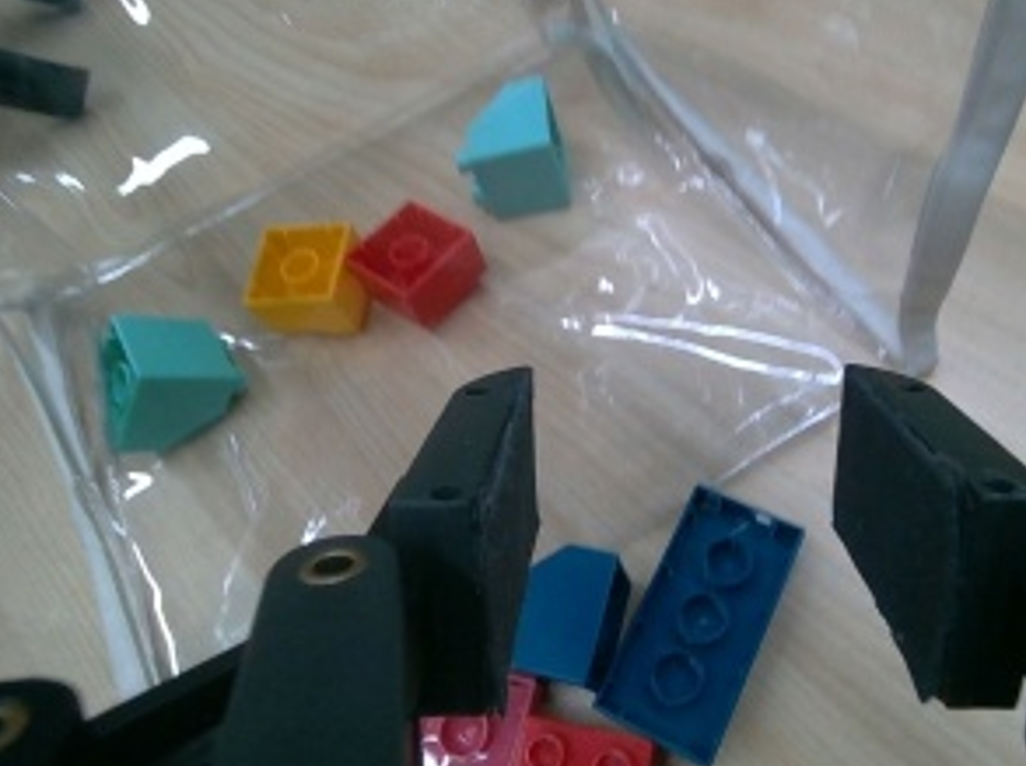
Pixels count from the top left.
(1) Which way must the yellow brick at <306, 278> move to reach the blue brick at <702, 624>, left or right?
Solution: right
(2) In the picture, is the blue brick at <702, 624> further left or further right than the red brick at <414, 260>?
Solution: right
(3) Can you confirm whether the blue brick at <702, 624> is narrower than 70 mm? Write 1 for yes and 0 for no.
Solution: 1
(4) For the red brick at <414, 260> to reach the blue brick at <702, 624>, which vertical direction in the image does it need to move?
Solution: down
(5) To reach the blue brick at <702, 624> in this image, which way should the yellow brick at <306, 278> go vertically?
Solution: down
